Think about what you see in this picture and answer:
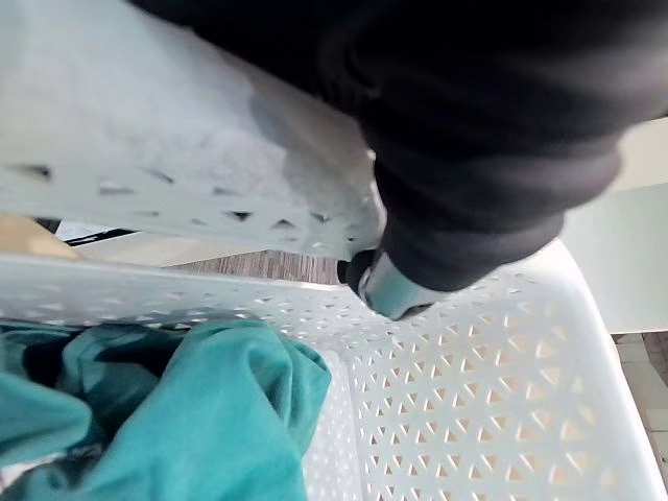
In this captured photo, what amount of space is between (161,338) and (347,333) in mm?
112

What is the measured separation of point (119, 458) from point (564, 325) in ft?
0.640

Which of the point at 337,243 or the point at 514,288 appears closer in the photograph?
the point at 337,243

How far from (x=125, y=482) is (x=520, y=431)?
171 millimetres

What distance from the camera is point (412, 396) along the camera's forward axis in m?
0.196

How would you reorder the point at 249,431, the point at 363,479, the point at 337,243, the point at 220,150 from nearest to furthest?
the point at 220,150 → the point at 337,243 → the point at 249,431 → the point at 363,479

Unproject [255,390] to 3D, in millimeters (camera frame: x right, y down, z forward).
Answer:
(-39, 58, 141)

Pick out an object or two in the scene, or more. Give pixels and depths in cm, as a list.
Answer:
- teal cloth [189,419]: 12.3 cm

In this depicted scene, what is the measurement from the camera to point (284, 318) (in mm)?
173

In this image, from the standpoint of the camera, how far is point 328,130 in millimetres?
65

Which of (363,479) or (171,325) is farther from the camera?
(363,479)

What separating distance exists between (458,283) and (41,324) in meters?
0.162

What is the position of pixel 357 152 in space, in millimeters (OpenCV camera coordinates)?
(3, -24, 68)

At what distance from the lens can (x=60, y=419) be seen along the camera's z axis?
10.5cm

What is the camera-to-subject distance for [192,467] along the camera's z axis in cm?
12.4

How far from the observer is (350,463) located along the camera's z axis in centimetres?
21.4

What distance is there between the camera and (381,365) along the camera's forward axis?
0.219 m

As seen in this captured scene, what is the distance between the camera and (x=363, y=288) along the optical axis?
3.91 inches
